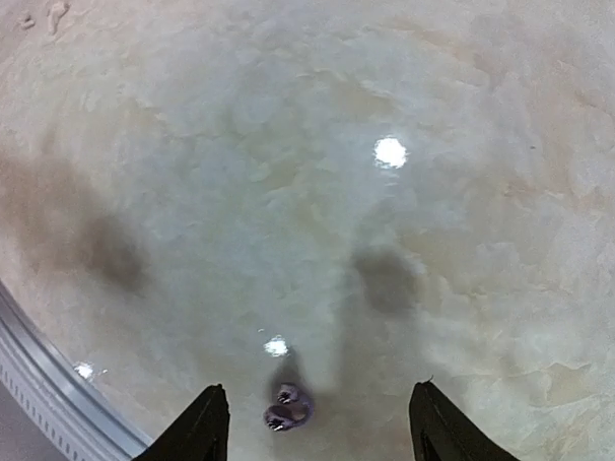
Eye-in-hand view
Let me know the depth of the spot at pixel (551, 306). Report lengths in inches. Leave out the unit. -> 6.0
Let me know the depth of the spot at pixel (306, 406). Report lengths in inches. Leave out the unit. -> 7.3
Let me know the depth of the spot at pixel (389, 110). Report lengths in inches. Leave out the unit. -> 6.7
Let me know the depth of the spot at pixel (347, 233). Report lengths in inches. Leave out the unit. -> 6.9
Let me know the depth of the spot at pixel (56, 112). Report lengths in inches. Leave out the unit. -> 8.8
Let me know the depth of the spot at pixel (388, 299). Report lengths in inches. Leave out the unit. -> 6.8
Compute the depth of the spot at pixel (181, 77) in camera coordinates. Report lengths in inches. Leave out the unit. -> 7.7
need distance the spot at pixel (388, 299) to the spot at pixel (306, 406)
Report lengths in inches. Leave out the unit. -> 3.2
